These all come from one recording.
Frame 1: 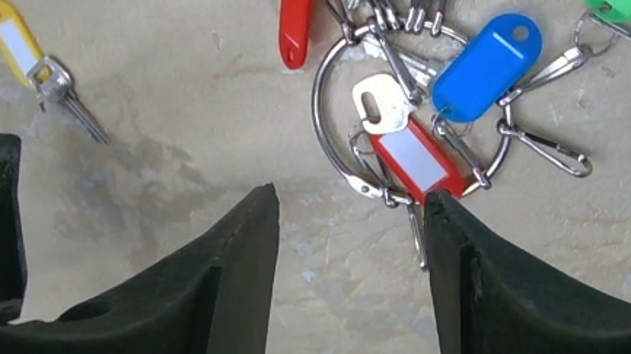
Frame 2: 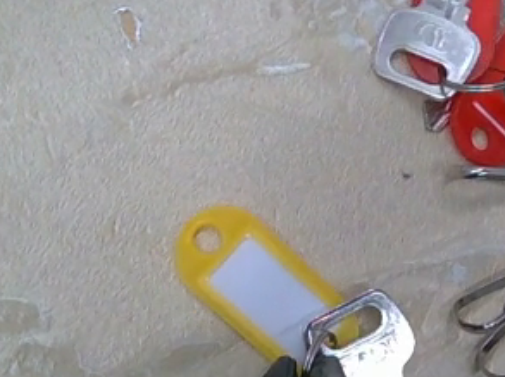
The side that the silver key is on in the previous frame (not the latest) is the left.
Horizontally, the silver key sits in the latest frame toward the right.
